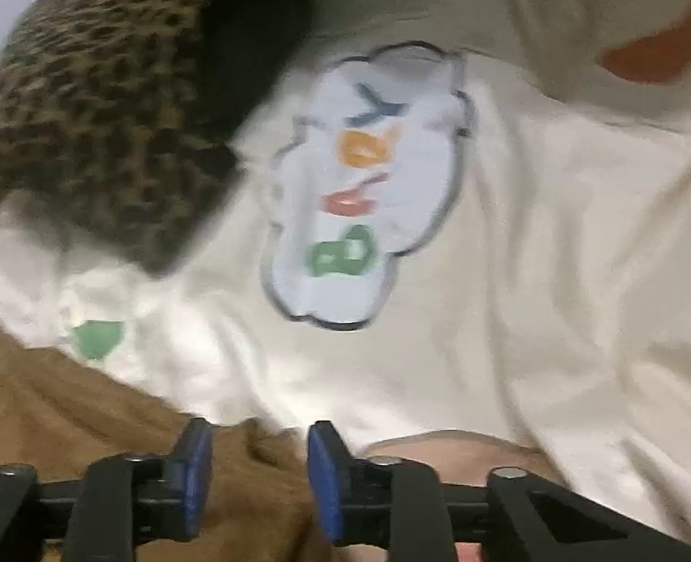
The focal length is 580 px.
From the camera's viewpoint, the closer of point (x=116, y=223) and point (x=402, y=487) is point (x=402, y=487).
From the camera's viewpoint, the closer of point (x=440, y=526) and the cream bedspread located at (x=581, y=251) is point (x=440, y=526).
From the camera's viewpoint, the closer of point (x=537, y=26) and point (x=281, y=525) is point (x=281, y=525).
From the camera's viewpoint, the closer of point (x=538, y=159) and point (x=95, y=342) is point (x=538, y=159).
From point (x=402, y=487) to point (x=538, y=159) it is twenty centimetres.
